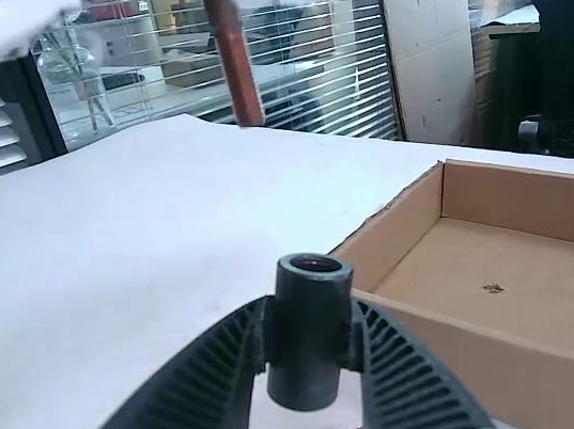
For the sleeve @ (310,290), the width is 2.1 cm.
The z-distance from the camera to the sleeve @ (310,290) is 11.0 cm.
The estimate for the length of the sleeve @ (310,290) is 3.9 cm.
